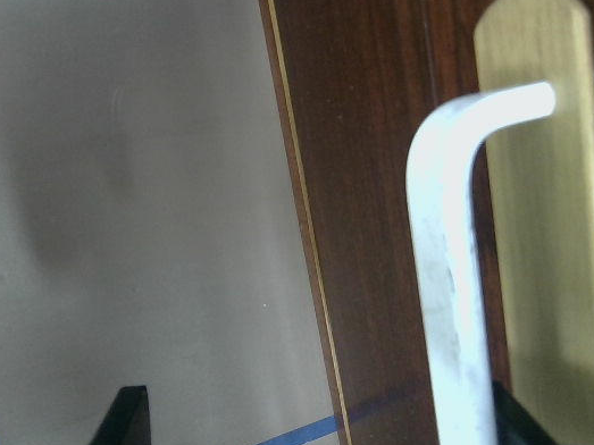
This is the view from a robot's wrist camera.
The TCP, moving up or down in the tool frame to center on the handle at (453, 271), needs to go 1.9 in up.
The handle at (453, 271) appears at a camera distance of 4.4 in.
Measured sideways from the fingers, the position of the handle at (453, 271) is 1.1 in to the right.
